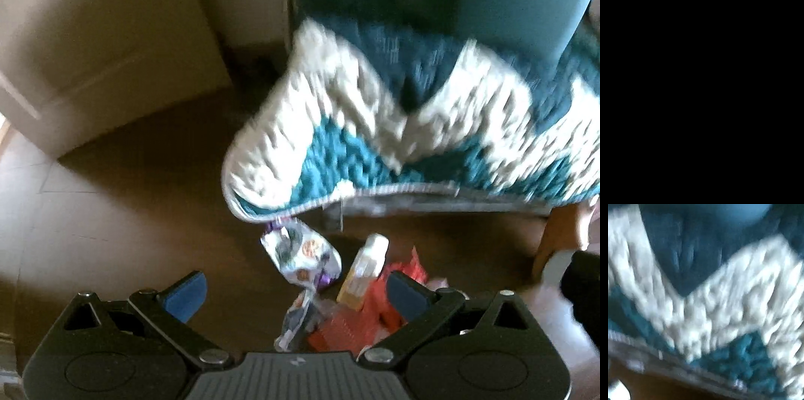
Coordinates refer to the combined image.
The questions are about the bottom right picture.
With pixel column 782, row 250 as zero, what's the depth of pixel column 699, row 333 (mm)? Number only. 51
pixel column 676, row 280 or pixel column 690, row 341 nearer to camera pixel column 676, row 280
Tell me: pixel column 802, row 326 or pixel column 683, row 345, which is nearer the camera? pixel column 802, row 326
What's the depth to pixel column 767, row 246 (mm)? Number only. 219
